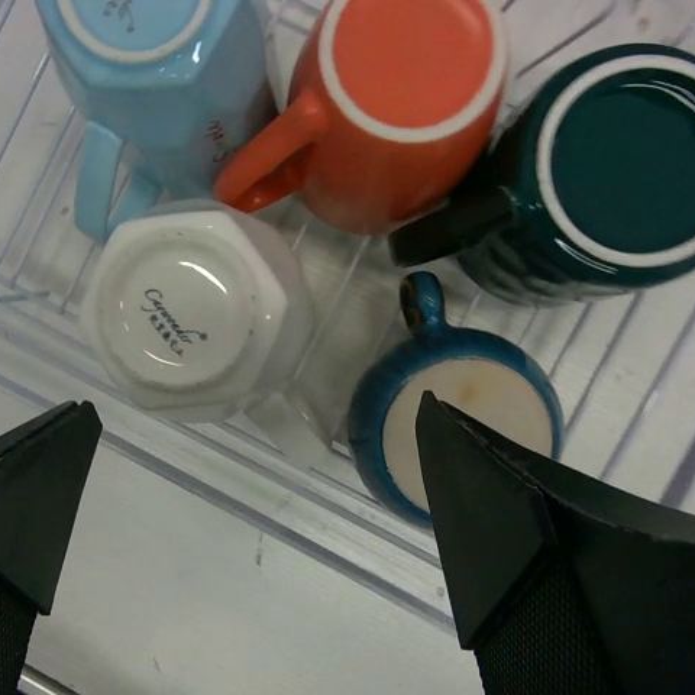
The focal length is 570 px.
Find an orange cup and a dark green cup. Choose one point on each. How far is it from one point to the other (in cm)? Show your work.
Orange cup: pixel (384, 123), depth ≈ 16.9 cm
Dark green cup: pixel (600, 196), depth ≈ 18.3 cm
Difference in the image plane ≈ 7.6 cm
Depth difference = 18.3 - 16.9 = 1.4 cm
Straight-line distance = √(difference in the image plane² + depth difference²) = √(7.6² + 1.4²) = 7.7 cm
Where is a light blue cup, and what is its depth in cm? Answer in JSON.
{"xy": [162, 76], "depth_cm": 16.5}
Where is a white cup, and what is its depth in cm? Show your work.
Position in the image: (199, 304)
Opposite edges: (92, 275), (304, 350)
Apparent size = √((304 - 92)² + (350 - 275)²) = 225 px
Real size ≈ 6.9 cm
Depth = focal length · real size / apparent size = 570 · 6.9 / 225 = 17.5 cm
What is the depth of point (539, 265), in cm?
20.1
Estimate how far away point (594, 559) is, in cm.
6.6
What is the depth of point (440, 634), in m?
0.288
